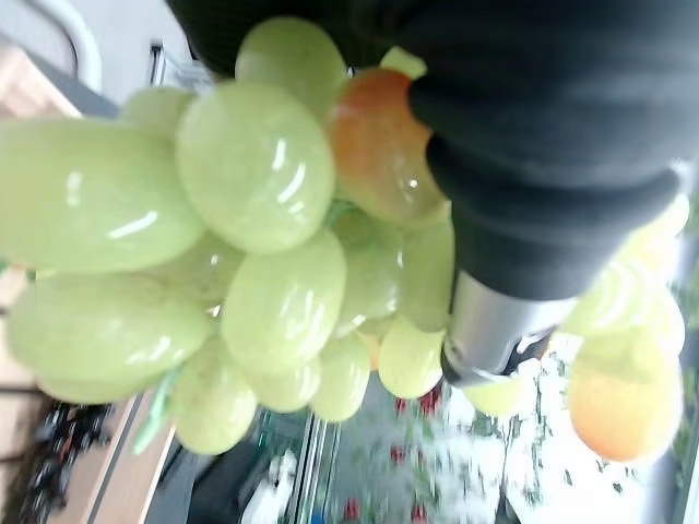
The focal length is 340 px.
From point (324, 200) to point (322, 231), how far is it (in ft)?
0.039

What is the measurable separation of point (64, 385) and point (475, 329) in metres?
0.090

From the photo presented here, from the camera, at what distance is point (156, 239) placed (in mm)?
63

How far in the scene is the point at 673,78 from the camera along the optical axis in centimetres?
4.0

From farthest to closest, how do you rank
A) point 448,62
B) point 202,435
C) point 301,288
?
point 202,435 > point 301,288 > point 448,62

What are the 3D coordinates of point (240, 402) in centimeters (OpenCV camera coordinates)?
(-3.2, 3.4, 9.6)

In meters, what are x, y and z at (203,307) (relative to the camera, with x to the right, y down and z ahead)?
(-0.038, 0.007, 0.085)

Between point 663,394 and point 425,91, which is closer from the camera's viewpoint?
point 425,91

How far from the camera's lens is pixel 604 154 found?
0.147 ft

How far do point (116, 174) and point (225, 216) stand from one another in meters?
0.018

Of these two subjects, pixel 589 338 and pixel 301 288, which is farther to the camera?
pixel 589 338

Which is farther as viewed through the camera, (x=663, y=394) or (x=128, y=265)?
(x=663, y=394)

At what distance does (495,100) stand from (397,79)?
0.087 ft

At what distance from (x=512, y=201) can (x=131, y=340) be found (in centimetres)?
7.7

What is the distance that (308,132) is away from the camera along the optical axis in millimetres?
61

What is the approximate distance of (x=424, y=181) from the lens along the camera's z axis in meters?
0.068

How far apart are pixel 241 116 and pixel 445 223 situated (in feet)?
0.160

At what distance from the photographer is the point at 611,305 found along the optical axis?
0.084 meters

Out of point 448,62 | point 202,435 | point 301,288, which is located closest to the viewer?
point 448,62

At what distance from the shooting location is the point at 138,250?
0.063m

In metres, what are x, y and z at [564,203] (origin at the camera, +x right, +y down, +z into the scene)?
(0.030, -0.011, 0.050)

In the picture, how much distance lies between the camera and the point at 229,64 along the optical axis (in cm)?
8.5

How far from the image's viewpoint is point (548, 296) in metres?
0.062
